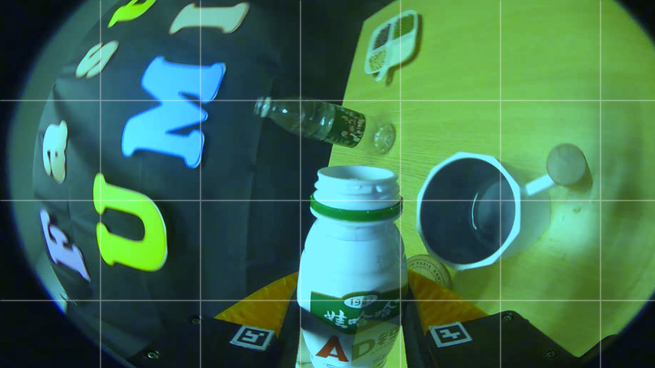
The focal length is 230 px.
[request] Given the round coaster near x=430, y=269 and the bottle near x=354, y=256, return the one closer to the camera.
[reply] The bottle.
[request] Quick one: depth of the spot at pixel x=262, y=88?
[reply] 63.0cm.
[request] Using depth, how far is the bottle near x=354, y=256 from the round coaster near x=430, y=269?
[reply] 18.3cm.
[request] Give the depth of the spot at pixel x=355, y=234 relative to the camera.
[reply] 9.3cm.
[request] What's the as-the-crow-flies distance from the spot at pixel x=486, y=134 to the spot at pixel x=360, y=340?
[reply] 24.9cm.
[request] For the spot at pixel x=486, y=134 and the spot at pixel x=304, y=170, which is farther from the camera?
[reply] The spot at pixel x=304, y=170.
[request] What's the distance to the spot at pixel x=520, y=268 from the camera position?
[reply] 13.7cm.
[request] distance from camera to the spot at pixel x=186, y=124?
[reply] 57.4cm.
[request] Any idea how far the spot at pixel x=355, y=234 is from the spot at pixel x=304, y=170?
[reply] 59.8cm.
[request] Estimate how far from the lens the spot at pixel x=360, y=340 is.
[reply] 9.3cm.
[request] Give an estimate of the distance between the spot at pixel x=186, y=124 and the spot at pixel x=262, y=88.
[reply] 25.7cm.
